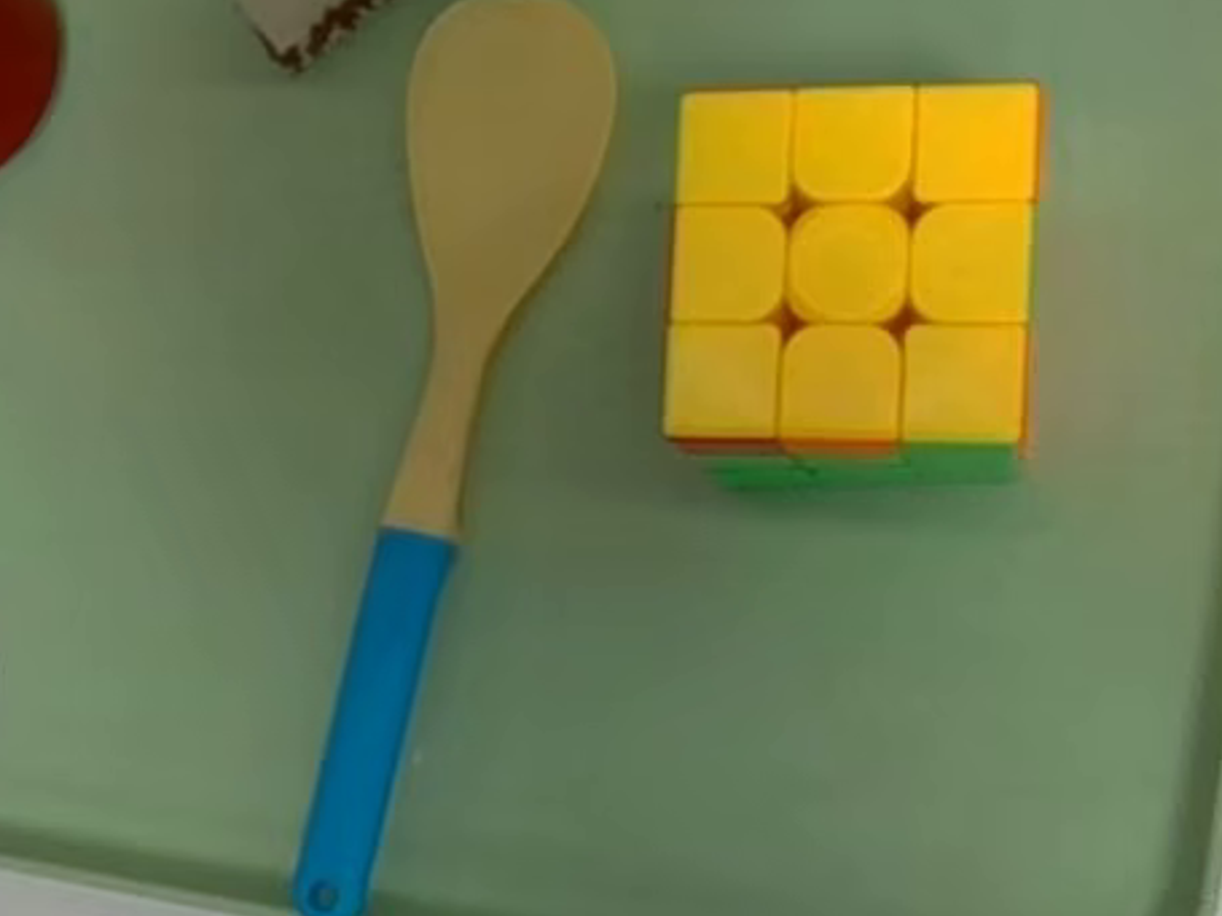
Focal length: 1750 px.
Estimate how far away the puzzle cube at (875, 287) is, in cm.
26.5
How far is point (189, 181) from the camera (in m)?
0.357
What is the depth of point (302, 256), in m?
0.351
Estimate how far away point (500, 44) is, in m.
0.329
